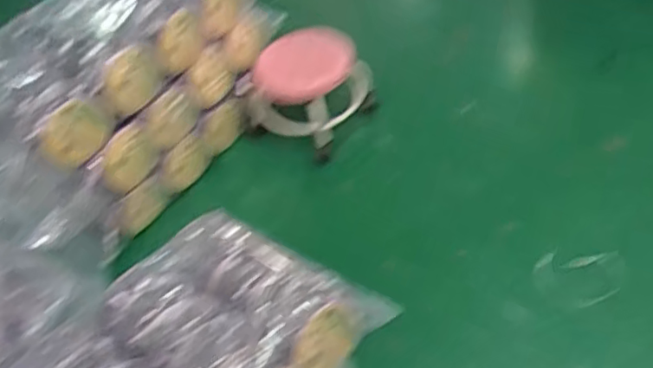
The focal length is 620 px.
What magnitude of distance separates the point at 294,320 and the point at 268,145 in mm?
781

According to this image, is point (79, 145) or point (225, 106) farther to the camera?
point (225, 106)

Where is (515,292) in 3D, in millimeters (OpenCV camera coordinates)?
(426, 243, 1391)

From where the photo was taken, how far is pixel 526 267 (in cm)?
140.9

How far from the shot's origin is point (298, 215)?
1.619 meters

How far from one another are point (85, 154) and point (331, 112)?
2.179 feet

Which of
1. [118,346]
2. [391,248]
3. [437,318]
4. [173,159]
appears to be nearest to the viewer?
[118,346]

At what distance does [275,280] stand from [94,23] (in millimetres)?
781

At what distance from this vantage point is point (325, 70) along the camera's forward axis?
1.753 metres

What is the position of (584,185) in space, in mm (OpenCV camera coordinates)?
(633, 4, 1506)

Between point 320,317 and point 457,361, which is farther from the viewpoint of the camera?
point 457,361

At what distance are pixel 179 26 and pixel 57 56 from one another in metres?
0.277

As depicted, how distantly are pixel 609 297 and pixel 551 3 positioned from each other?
1197 millimetres

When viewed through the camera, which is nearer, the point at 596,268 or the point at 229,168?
the point at 596,268

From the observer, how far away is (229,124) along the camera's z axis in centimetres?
175.7

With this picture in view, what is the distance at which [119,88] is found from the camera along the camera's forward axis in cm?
138.3

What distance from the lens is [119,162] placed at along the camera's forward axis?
146.5 cm

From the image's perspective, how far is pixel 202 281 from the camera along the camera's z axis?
1161 millimetres

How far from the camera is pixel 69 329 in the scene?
1.115m

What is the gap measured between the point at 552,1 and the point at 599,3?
0.155 metres

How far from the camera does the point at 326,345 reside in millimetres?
1112

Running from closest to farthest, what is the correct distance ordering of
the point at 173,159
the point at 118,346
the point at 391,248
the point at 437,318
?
the point at 118,346 → the point at 437,318 → the point at 391,248 → the point at 173,159

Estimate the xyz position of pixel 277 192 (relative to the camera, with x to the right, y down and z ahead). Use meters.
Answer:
(-0.134, 0.023, 1.711)
